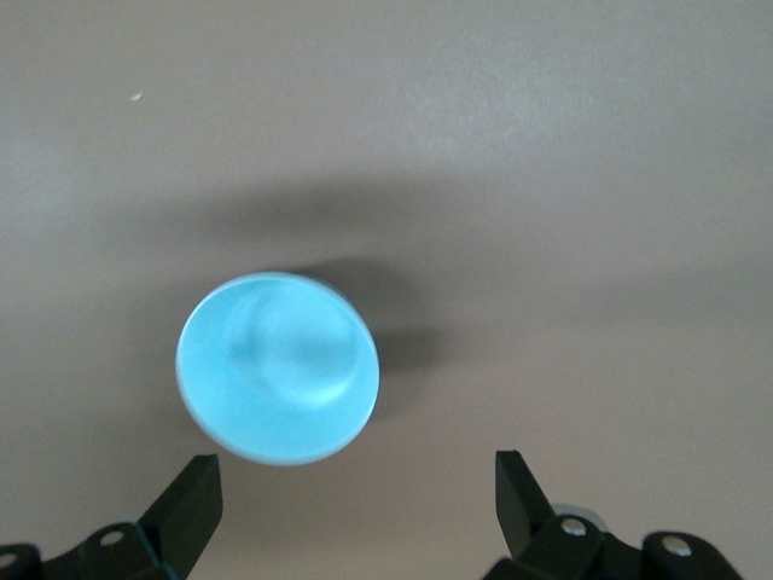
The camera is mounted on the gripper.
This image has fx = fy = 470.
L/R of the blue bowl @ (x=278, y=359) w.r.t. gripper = Left.
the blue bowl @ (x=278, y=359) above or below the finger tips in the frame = Above.
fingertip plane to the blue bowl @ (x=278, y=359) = 16 cm.
